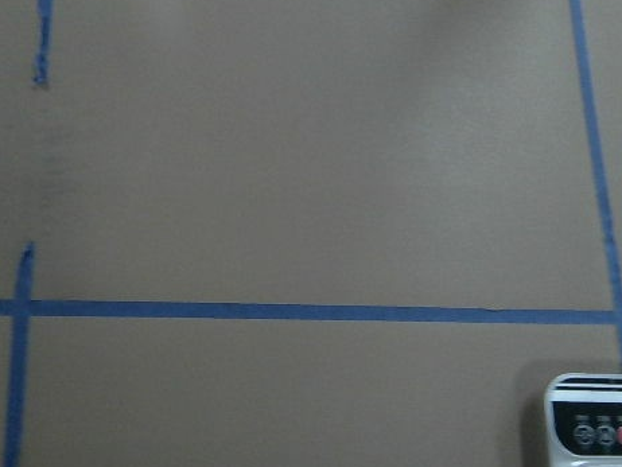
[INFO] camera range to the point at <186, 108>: 43.3 centimetres.
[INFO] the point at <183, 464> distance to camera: 37.4 centimetres.
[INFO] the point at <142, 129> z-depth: 42.4 centimetres.
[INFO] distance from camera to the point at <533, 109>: 47.6 centimetres.
